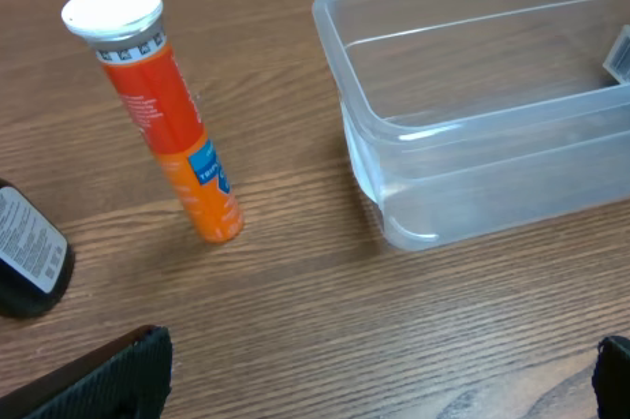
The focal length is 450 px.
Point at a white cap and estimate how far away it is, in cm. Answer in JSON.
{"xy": [108, 14], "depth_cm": 15.7}
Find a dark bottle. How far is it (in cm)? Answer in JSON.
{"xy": [7, 254], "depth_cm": 20.3}
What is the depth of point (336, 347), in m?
0.22
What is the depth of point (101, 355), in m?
0.08
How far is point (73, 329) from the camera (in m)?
0.23
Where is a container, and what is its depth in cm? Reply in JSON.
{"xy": [496, 120], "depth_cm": 16.8}
